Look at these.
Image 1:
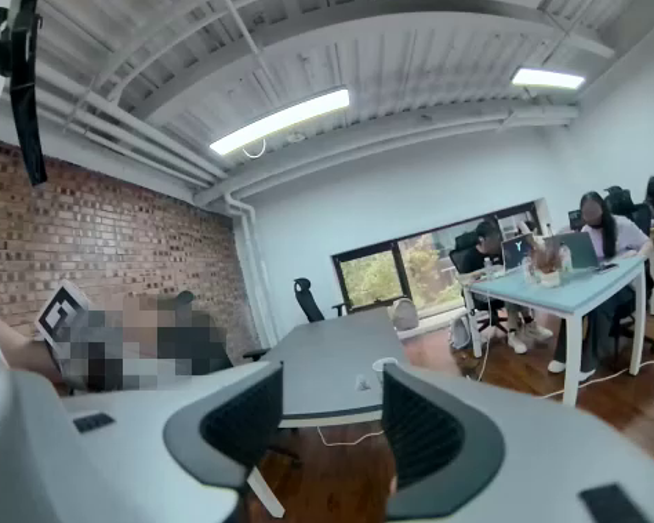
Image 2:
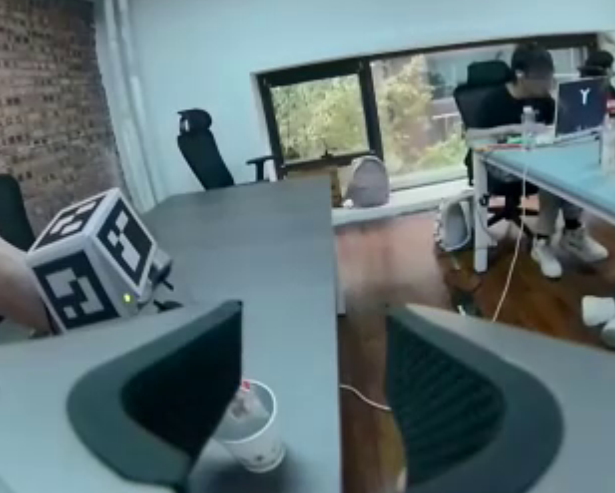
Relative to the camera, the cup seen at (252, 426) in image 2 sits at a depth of 0.30 m.
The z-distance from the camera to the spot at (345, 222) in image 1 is 2.74 m.
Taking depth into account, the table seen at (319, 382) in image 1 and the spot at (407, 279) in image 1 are 2.30 m apart.
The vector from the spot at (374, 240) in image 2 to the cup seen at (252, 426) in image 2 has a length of 1.93 m.
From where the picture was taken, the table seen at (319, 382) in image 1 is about 0.73 m away.
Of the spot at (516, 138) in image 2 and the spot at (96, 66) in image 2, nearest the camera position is the spot at (516, 138) in image 2.
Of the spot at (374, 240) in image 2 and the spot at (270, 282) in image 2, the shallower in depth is the spot at (270, 282) in image 2.
